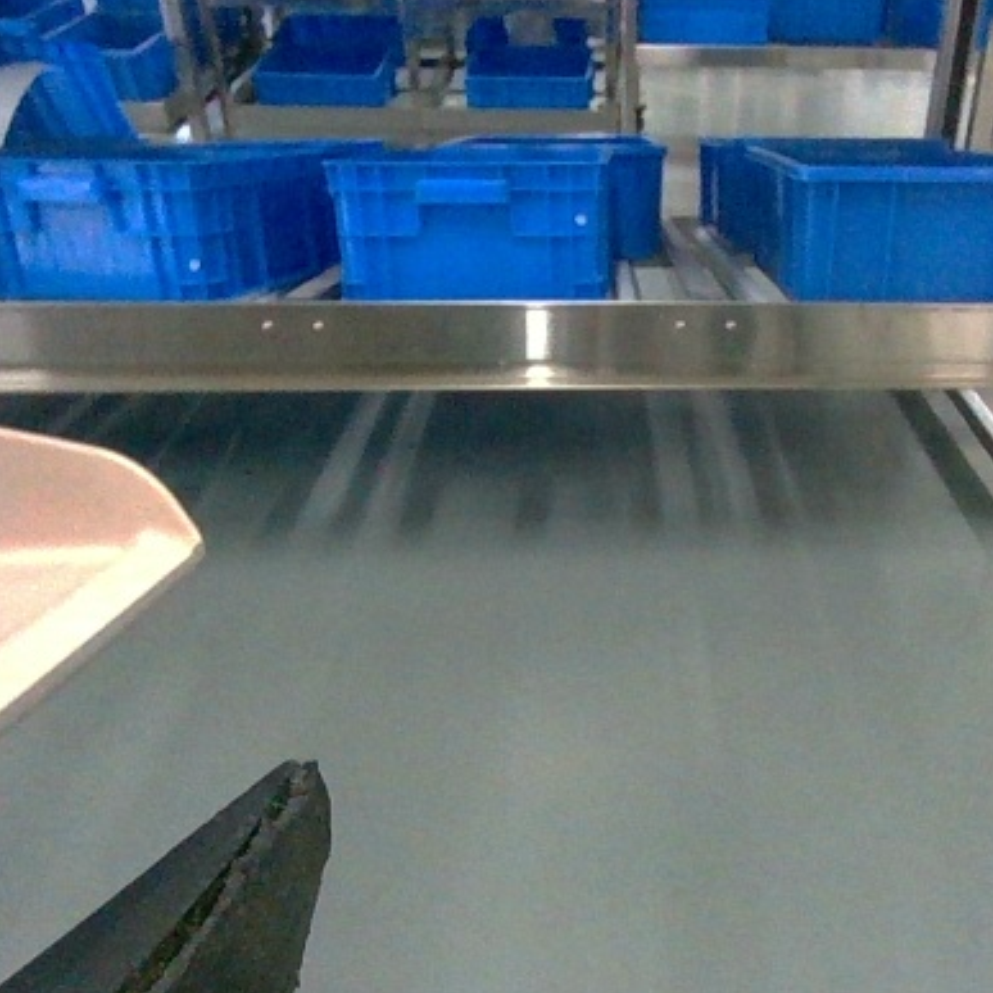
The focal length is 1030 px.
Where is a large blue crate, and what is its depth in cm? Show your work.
Pixel: (455, 221)
Endpoints: (339, 223), (606, 223)
Apparent size = 606 - 339 = 267 px
Actual size ≈ 30.3 cm
Depth = focal length × actual size / apparent size = 1030 × 30.3 / 267 = 116.9 cm
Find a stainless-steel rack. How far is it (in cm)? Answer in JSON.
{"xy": [694, 319], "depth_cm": 116.2}
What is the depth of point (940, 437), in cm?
173.7
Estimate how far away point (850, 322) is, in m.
1.177
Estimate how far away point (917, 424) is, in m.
1.778
